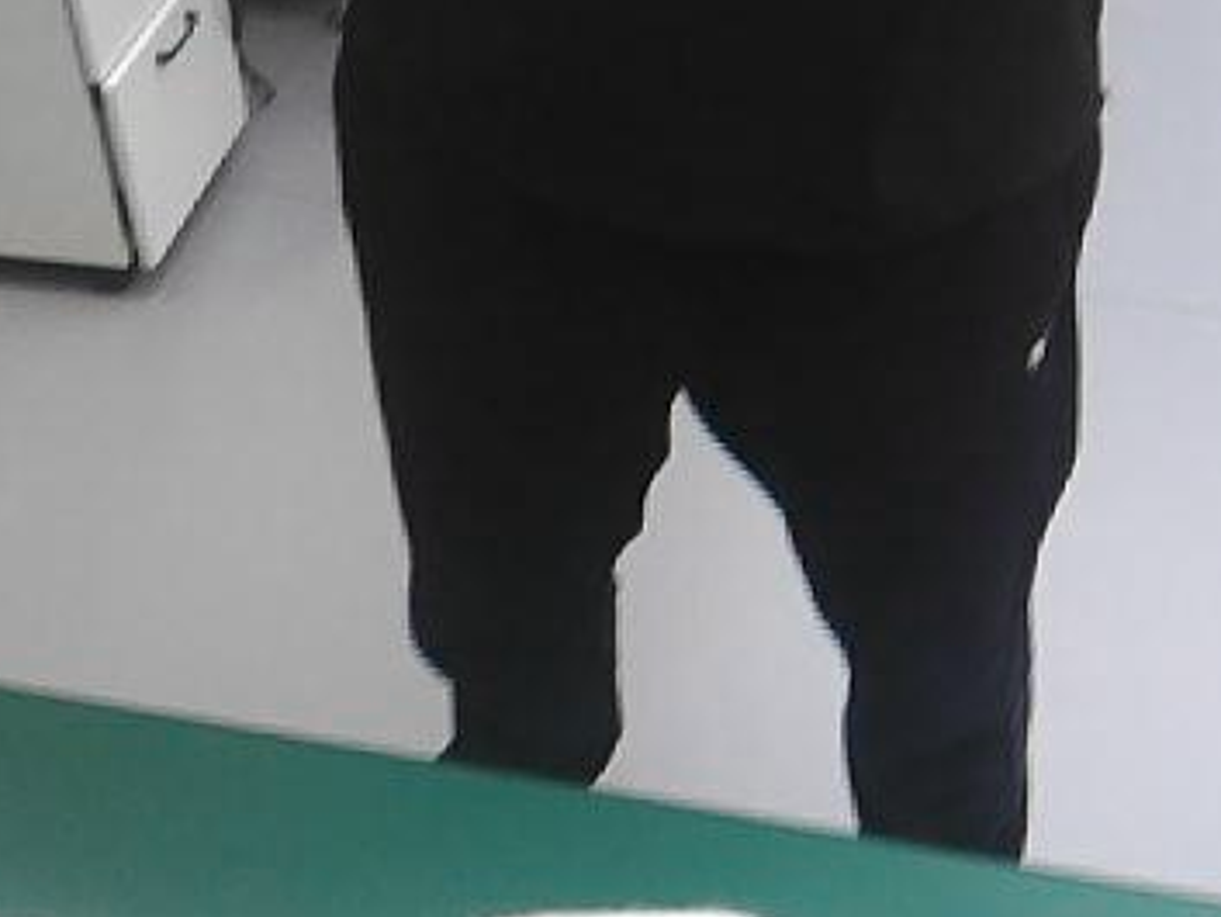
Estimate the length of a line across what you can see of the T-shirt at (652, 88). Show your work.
Real size ≈ 36.5 cm
Opposite edges: (354, 88), (1098, 88)
Size in pixels = 1098 − 354 = 744 px
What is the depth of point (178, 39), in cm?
230.8
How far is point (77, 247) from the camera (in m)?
2.263
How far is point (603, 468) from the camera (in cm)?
103.7
